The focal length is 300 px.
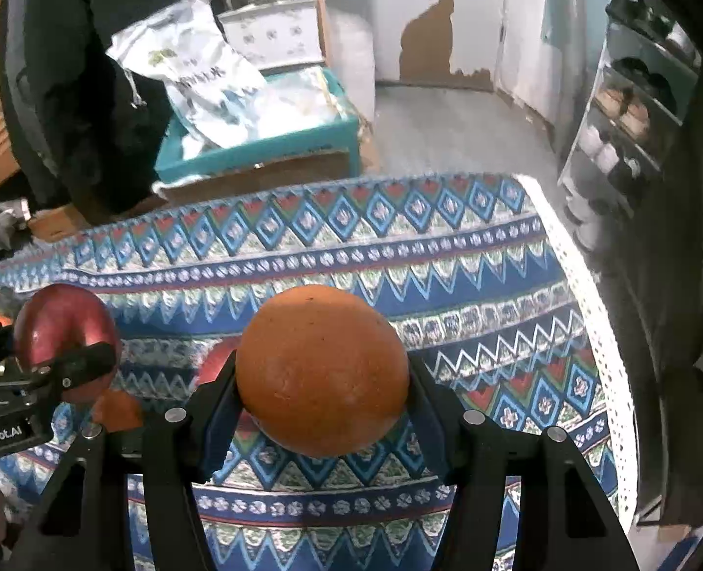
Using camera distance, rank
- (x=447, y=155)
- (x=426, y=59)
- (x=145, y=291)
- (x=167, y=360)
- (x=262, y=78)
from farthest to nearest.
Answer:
(x=426, y=59), (x=447, y=155), (x=262, y=78), (x=145, y=291), (x=167, y=360)

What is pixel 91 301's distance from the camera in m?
0.121

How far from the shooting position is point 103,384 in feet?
0.389

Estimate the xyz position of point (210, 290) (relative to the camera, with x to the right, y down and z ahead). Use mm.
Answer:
(-131, 5, 261)

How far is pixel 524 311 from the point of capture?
0.753ft

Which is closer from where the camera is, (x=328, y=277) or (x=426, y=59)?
(x=328, y=277)

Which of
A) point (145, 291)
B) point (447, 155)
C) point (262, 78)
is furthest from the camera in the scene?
point (447, 155)

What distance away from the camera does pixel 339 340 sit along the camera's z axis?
9.1 cm

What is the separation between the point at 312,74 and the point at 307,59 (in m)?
0.279

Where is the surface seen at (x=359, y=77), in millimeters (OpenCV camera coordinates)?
(44, -737, 889)

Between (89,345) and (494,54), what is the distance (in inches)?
75.36

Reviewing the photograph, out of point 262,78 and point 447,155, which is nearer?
point 262,78

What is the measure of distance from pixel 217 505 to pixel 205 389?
0.155 m

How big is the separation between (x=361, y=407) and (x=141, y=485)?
224 millimetres

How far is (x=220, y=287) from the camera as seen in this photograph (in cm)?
26.2

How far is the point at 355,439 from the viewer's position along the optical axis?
3.61 inches

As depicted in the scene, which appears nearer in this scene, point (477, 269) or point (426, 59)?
point (477, 269)

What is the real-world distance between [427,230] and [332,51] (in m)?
0.897

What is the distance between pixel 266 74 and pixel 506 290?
0.679 m

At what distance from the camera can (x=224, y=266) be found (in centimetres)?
27.0

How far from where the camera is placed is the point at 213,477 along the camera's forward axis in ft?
0.575

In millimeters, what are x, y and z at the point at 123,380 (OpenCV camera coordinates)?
(-207, 90, 210)

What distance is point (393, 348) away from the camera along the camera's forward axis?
9.9 centimetres
